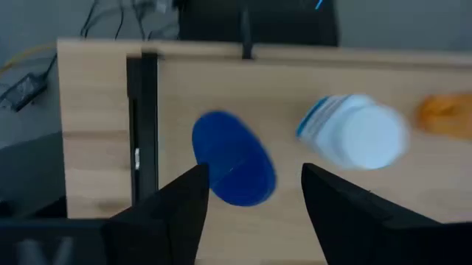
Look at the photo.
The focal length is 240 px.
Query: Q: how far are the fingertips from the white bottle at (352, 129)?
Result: About 71 millimeters from the white bottle at (352, 129).
